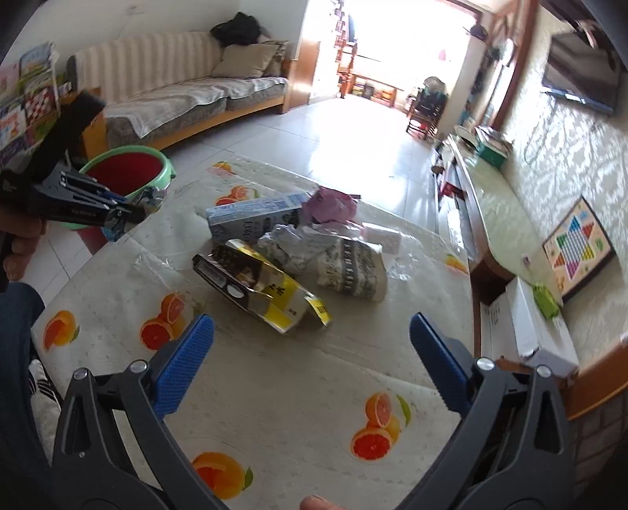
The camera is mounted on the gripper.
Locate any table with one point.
x=275, y=392
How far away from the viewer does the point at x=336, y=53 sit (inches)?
99.6 in
